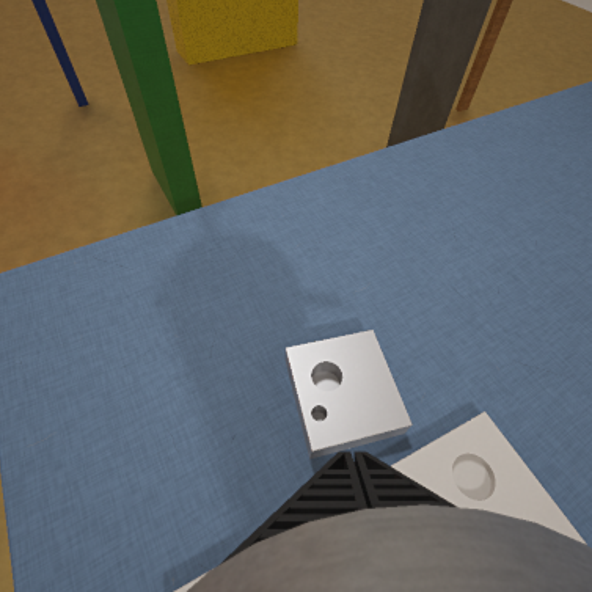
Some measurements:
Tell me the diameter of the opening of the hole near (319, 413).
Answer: 1.0 cm
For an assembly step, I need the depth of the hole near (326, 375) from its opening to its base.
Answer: 1.6 cm
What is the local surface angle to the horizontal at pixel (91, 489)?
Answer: 0°
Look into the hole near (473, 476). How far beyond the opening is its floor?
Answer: 0.6 cm
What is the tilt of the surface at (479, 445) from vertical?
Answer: 89°
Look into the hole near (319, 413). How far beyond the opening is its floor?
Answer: 1.2 cm
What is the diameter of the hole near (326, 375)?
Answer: 2.1 cm
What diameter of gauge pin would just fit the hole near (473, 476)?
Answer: 2.6 cm
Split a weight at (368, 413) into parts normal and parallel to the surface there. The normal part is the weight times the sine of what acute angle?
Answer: 90°
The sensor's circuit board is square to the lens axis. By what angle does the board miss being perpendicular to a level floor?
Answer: 55°
